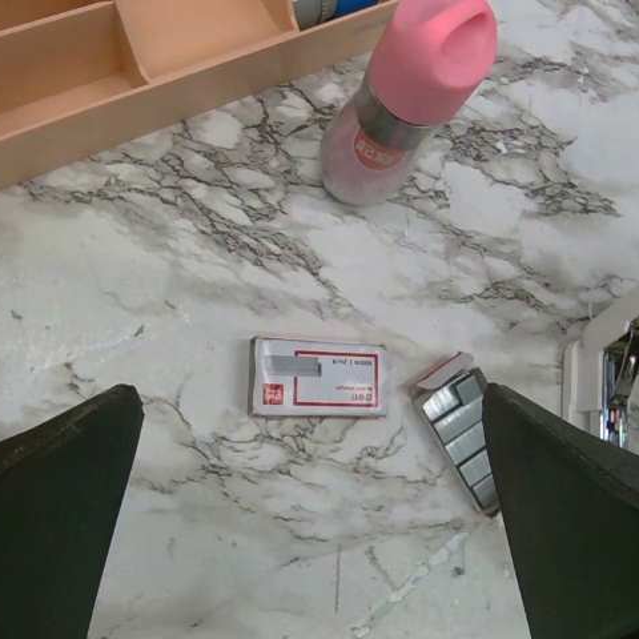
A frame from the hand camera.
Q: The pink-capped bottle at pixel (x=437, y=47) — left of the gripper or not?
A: No.
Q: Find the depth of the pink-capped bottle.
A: 19.8 centimetres.
